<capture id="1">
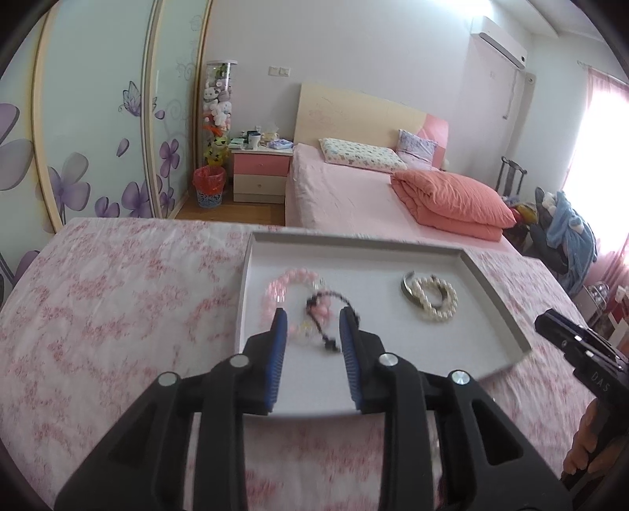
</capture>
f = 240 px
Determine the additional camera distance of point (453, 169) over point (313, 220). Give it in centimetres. 126.0 centimeters.
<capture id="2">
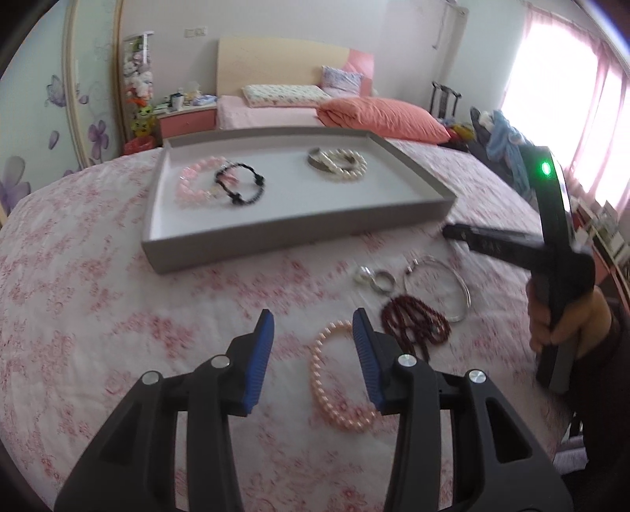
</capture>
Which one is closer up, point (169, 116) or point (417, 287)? Point (417, 287).
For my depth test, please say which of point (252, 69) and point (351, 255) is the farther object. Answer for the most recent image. Point (252, 69).
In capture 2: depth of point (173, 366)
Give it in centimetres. 11.9 centimeters.
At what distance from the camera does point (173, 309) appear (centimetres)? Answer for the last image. 14.5 centimeters.
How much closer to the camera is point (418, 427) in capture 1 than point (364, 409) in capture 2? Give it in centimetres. 7.6 centimeters.
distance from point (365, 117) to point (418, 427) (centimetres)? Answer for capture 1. 221.4 centimeters.
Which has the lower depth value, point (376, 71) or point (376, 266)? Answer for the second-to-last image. Point (376, 266).
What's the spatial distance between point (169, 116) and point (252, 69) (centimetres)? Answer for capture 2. 78.6 centimeters.
